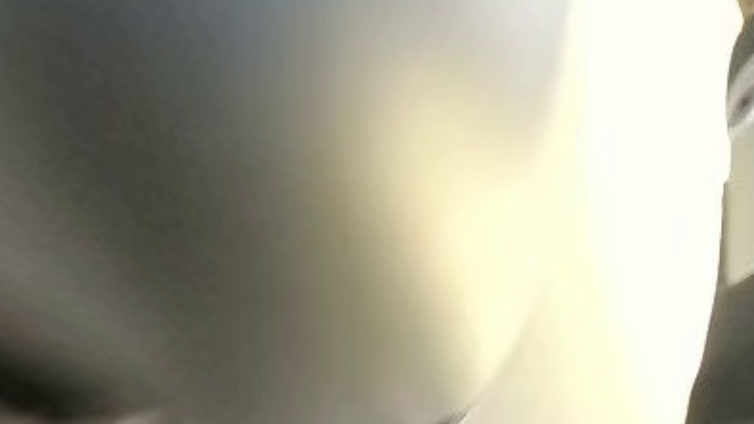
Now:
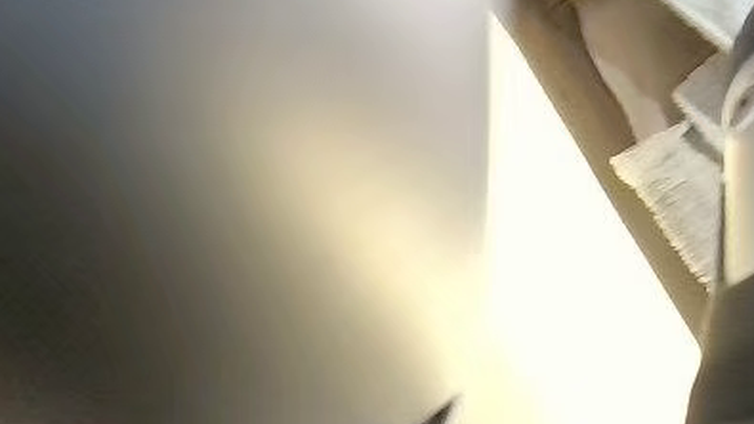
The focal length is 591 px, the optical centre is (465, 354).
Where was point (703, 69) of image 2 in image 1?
out of view
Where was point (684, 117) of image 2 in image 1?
out of view
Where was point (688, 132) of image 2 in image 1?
out of view
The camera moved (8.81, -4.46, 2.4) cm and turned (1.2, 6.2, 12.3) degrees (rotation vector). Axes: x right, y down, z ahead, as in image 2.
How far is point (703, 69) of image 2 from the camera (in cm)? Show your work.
In image 1: out of view, so can't triangulate
Depth by eye: about 43.7 cm
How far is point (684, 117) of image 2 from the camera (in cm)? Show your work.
In image 1: out of view, so can't triangulate
Depth by eye: about 46.7 cm
